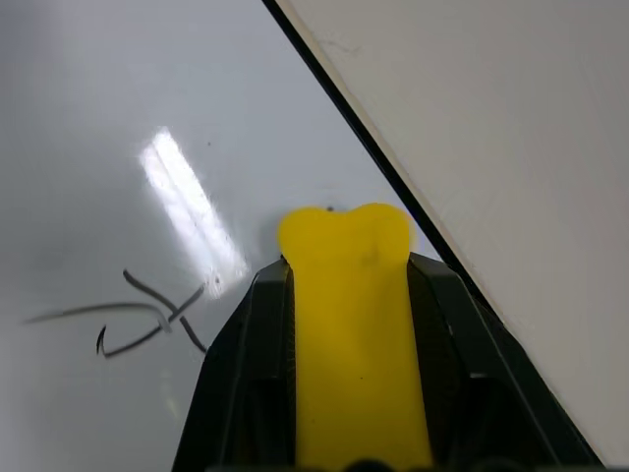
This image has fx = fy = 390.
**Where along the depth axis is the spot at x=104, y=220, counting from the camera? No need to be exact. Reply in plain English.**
The depth is 11 centimetres.

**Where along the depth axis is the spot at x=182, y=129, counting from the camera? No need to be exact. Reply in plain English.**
The depth is 12 centimetres.

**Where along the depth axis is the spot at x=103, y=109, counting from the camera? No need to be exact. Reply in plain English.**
The depth is 11 centimetres.

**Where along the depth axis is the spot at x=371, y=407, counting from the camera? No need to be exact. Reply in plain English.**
The depth is 8 centimetres.

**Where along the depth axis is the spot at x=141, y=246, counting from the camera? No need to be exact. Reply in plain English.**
The depth is 11 centimetres.

